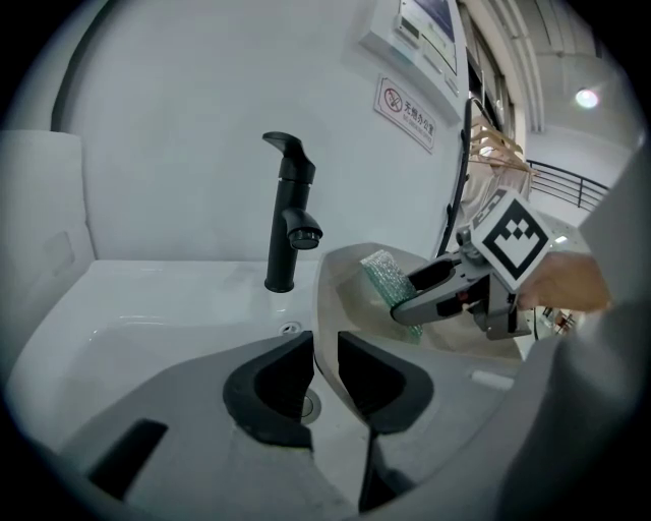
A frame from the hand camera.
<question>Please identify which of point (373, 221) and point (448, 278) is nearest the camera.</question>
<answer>point (448, 278)</answer>
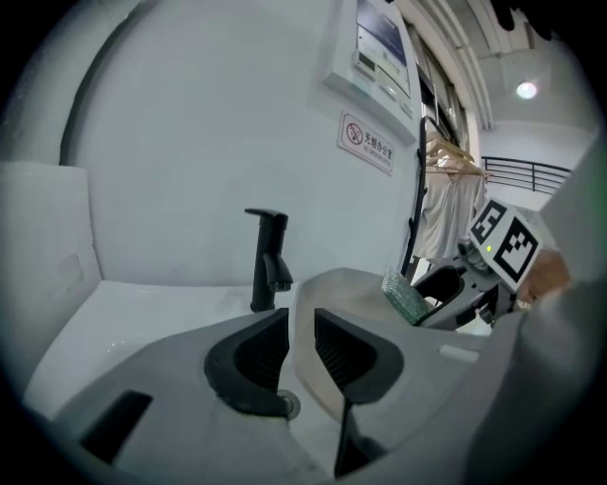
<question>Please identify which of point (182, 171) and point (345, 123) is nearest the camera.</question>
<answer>point (182, 171)</answer>
